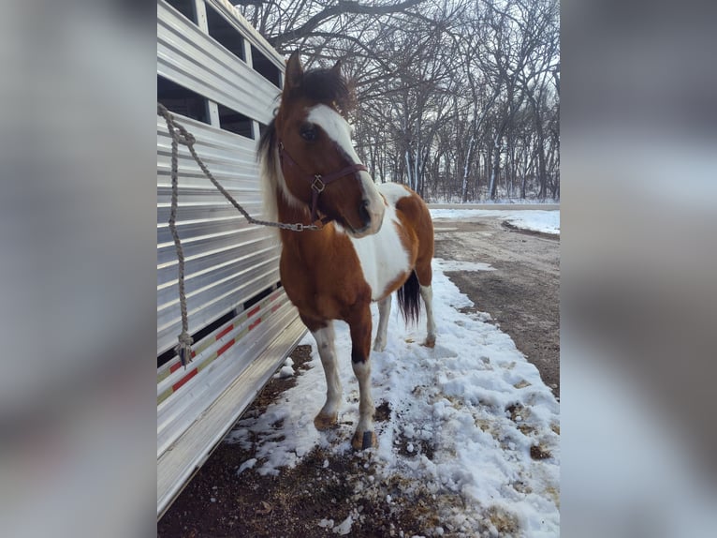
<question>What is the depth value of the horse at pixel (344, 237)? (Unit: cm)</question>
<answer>About 189 cm from the camera.</answer>
